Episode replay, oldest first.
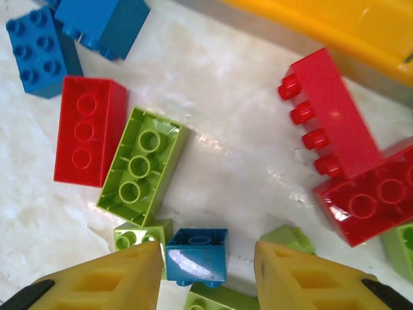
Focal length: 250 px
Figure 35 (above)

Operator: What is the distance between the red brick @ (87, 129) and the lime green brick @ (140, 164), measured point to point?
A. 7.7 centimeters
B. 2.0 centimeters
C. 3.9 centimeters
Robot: C.
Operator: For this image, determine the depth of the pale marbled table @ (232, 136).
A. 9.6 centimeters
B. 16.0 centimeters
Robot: B.
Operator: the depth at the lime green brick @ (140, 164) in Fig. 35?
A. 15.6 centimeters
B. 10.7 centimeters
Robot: A.
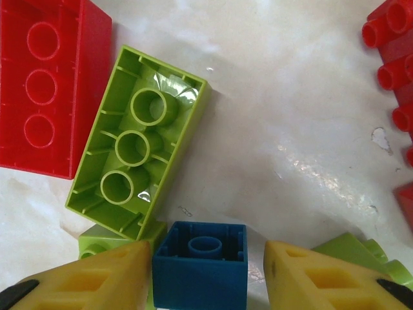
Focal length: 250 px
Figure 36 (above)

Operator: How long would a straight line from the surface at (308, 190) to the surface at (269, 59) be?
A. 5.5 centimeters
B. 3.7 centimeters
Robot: A.
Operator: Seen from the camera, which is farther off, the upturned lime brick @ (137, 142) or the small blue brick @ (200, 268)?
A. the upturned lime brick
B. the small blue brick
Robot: A.
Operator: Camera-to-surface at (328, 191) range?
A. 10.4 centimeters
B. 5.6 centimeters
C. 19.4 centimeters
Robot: A.
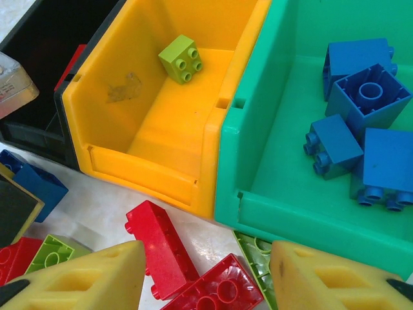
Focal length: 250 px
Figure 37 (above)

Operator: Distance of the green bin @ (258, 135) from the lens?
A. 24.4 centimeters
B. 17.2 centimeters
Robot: B.
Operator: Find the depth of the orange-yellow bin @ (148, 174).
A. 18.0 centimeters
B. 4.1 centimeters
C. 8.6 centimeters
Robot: A.
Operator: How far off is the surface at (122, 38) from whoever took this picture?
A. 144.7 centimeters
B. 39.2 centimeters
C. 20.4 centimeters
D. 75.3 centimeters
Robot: C.
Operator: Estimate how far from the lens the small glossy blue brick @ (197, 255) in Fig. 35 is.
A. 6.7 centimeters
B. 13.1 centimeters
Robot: B.
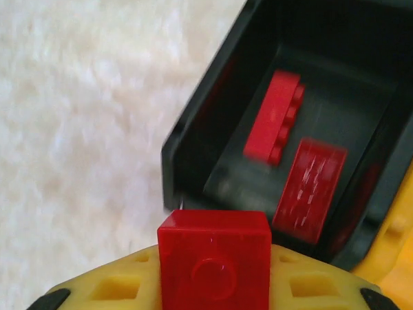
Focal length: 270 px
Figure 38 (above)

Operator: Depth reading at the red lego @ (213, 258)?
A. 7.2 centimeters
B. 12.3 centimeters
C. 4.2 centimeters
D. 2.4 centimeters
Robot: A.
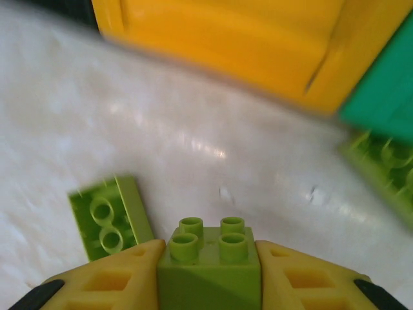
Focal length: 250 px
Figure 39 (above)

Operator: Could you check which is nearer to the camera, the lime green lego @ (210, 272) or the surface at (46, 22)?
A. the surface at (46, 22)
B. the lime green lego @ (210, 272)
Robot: B.
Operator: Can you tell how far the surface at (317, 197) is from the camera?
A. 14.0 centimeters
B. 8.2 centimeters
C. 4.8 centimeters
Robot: A.
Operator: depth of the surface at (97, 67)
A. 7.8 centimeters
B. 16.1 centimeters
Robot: B.
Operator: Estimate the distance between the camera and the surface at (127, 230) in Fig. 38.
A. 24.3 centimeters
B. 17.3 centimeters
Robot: A.
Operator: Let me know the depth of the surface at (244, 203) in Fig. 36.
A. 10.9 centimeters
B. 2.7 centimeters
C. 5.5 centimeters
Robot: A.
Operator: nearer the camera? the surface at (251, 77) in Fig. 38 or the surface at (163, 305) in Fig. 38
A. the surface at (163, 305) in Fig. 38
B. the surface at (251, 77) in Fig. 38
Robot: A.
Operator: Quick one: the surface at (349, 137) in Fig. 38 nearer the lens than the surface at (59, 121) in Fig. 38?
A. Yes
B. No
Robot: A.
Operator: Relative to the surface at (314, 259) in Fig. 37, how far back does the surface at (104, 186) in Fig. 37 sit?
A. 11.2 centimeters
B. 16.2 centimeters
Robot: B.
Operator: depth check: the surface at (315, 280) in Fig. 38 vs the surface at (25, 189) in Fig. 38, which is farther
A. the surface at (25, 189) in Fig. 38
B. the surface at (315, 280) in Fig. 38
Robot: A.
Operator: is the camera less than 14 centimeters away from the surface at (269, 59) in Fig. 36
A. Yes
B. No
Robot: A.
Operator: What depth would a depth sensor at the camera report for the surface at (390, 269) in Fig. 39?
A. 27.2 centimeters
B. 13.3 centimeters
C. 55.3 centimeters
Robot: B.
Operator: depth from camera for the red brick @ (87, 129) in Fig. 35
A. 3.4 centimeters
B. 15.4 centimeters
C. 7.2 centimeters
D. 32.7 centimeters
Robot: B.
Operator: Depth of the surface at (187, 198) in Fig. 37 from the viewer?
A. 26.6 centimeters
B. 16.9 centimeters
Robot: B.
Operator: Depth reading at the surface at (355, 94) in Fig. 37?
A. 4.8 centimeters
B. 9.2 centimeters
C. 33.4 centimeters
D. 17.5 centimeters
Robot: D.
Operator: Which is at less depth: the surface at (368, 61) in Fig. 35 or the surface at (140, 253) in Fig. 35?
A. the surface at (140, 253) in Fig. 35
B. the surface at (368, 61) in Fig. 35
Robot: A.
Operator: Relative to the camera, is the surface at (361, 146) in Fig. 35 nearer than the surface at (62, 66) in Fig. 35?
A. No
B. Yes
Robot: B.
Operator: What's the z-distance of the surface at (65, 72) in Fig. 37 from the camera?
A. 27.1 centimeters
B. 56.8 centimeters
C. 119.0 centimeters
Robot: A.
